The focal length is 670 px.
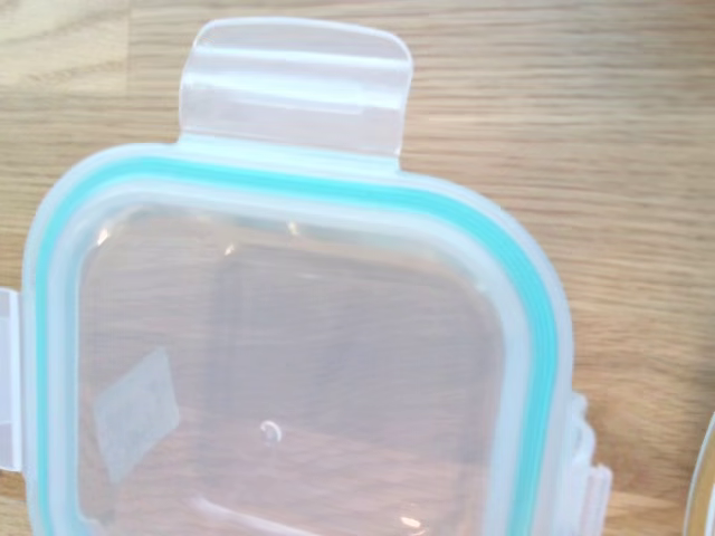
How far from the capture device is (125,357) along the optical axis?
0.232 m

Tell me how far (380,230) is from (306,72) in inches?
2.08

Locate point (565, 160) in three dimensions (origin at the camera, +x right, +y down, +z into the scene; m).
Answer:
(0.057, -0.032, 0.192)

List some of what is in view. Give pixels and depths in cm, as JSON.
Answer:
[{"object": "lid", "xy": [292, 347], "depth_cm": 21.9}]

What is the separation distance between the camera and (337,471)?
0.222 meters

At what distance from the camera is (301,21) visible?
0.670 ft

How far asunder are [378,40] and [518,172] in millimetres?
57

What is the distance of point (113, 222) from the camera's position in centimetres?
22.3

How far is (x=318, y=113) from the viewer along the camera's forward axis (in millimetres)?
204

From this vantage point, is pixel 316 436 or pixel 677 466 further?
pixel 316 436

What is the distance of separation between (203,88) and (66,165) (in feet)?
0.193

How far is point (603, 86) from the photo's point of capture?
0.187 m

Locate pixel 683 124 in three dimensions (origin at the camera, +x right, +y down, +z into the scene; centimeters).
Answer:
(8.6, -4.0, 18.3)

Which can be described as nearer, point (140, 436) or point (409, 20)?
point (409, 20)

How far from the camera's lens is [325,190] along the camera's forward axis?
20.5cm

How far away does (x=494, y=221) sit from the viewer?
0.197 metres

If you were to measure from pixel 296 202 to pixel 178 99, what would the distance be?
5.3 cm
